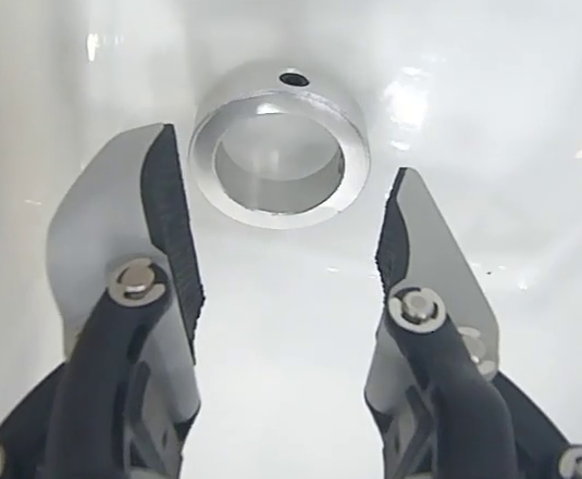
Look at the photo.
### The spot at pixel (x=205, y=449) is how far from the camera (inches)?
Maybe 12.4 in.

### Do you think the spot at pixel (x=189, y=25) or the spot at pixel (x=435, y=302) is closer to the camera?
It looks like the spot at pixel (x=435, y=302) is nearer.

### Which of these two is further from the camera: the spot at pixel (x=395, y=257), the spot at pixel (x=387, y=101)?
That's the spot at pixel (x=387, y=101).

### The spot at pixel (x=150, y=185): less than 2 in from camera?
no

